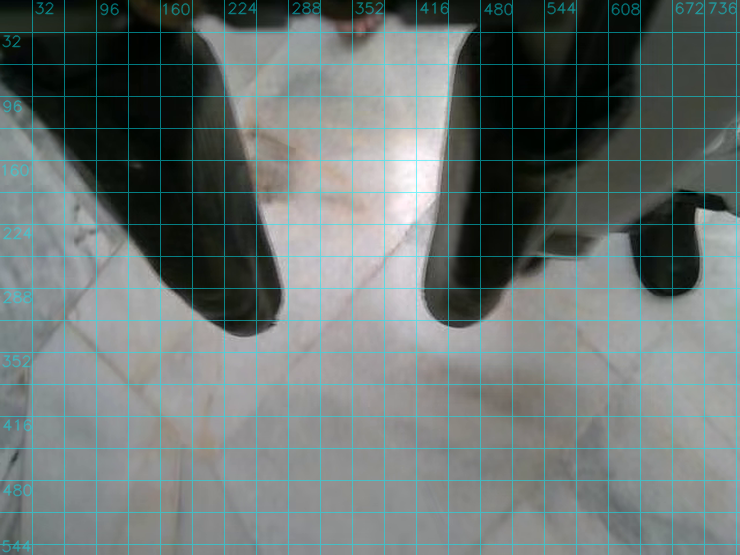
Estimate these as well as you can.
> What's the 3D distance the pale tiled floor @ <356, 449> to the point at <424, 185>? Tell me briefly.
Estimated: 0.369 metres.
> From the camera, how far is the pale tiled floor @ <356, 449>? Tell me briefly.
The camera is 0.625 metres from the pale tiled floor @ <356, 449>.
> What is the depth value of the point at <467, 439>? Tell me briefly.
I'd say 0.601 metres.
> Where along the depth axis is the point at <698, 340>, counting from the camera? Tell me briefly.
It's 0.571 metres away.
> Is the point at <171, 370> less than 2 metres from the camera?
Yes.
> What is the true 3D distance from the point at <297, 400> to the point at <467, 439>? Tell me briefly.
0.232 metres
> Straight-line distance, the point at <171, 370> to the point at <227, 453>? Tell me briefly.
0.145 metres or so.
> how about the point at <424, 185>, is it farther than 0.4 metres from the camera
Yes.
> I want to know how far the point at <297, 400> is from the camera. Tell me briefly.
Estimated at 0.643 metres.
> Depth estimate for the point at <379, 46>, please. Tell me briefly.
It's 0.669 metres away.
